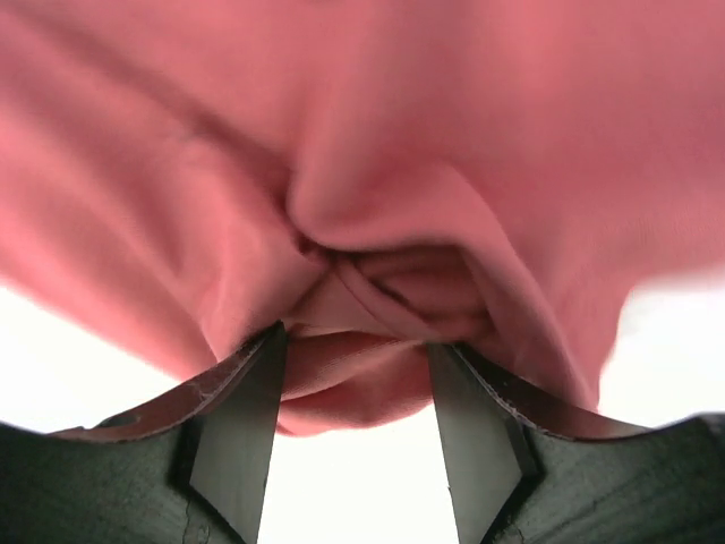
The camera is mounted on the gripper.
Say whether the point at (283, 70) sits closer to the lens than the point at (27, 213) does. True or false?
=> True
Between the point at (620, 319) and the point at (209, 411), which is at greater depth?
=> The point at (620, 319)
Estimate depth: the point at (620, 261).
=> Approx. 12.8 centimetres
